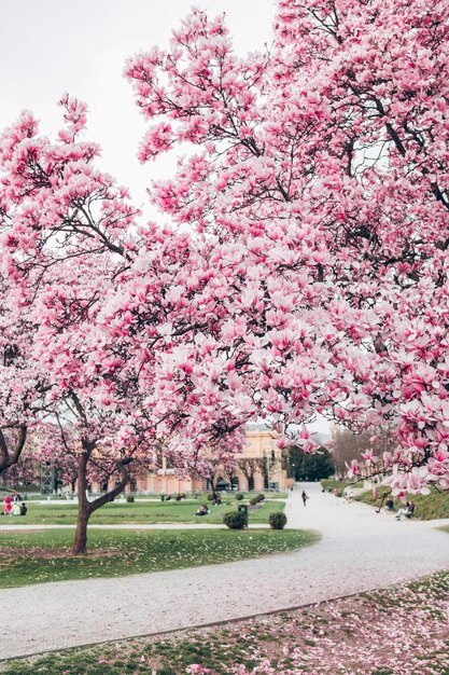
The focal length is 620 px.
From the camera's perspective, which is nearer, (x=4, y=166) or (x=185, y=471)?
(x=4, y=166)

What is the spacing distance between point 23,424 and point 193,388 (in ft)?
45.0

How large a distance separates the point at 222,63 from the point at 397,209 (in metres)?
3.29

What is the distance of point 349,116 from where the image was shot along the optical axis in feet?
31.2

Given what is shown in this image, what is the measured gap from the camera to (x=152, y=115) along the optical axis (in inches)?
332

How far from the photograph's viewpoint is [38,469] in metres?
28.6

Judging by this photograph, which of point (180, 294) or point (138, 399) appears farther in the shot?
point (138, 399)

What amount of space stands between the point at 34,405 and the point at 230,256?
14.1 meters

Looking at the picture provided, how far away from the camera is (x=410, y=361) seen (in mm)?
5074

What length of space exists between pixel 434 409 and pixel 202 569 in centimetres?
1425

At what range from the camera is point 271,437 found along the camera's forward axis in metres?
5.41

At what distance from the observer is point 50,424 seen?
76.6 feet

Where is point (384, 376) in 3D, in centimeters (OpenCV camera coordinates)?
(136, 33, 527)

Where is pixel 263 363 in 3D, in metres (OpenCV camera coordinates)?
(0.30, 0.20, 4.79)

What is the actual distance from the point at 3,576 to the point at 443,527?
75.8 feet

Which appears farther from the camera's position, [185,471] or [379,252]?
[185,471]

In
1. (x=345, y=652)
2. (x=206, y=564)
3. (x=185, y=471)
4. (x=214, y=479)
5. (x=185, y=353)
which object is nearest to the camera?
(x=185, y=353)

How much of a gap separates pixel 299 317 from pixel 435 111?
4.33 m

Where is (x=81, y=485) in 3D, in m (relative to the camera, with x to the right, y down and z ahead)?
(-4.67, 4.83, 20.22)

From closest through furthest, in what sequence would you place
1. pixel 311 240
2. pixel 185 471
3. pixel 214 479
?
1. pixel 311 240
2. pixel 185 471
3. pixel 214 479

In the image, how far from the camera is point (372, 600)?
44.0 feet

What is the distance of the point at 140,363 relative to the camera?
6148mm

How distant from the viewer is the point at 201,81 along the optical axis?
308 inches
